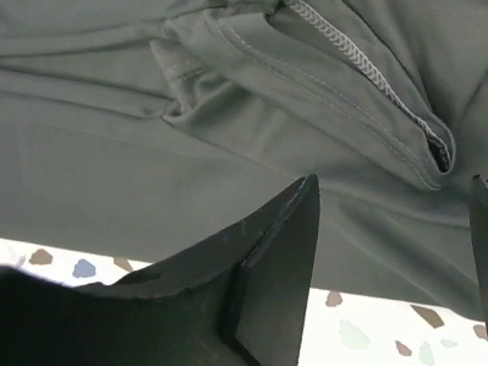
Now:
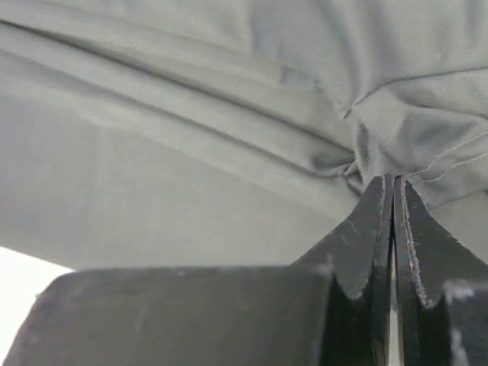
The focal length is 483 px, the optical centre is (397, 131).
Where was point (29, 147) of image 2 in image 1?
out of view
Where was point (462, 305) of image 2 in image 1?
on the gripper
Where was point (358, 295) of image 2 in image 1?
on the gripper
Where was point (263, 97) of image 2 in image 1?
[105, 70]
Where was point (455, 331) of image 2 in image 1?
on the gripper
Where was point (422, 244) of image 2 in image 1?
on the gripper
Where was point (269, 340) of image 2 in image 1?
on the gripper
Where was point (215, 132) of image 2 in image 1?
[80, 106]
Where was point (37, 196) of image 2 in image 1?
out of view
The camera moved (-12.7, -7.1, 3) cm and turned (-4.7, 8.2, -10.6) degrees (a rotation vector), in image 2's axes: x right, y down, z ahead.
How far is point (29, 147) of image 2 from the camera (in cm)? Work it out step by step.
Match in image 1: out of view, so can't triangulate
Estimated depth: about 21.8 cm
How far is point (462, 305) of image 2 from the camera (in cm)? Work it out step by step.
Match in image 1: it moves with the camera, so can't triangulate
Estimated depth: about 3.2 cm
